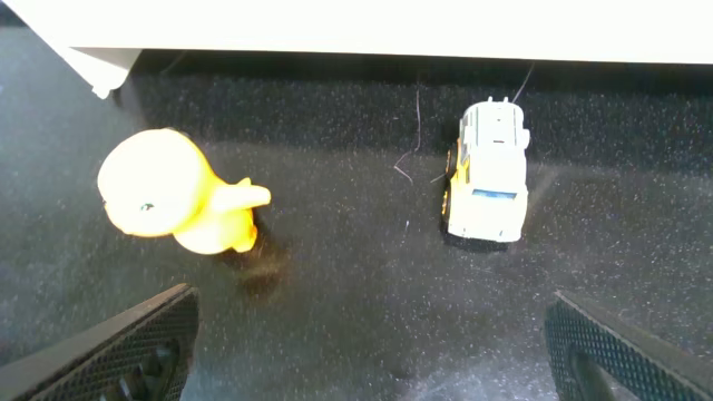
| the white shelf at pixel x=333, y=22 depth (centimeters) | 30 |
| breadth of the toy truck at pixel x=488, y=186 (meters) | 0.05 |
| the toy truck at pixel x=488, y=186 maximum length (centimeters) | 11 |
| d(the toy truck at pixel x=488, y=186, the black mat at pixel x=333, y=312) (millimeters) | 155 |
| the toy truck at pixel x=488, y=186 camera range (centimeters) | 26 |
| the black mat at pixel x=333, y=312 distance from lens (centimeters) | 29 |
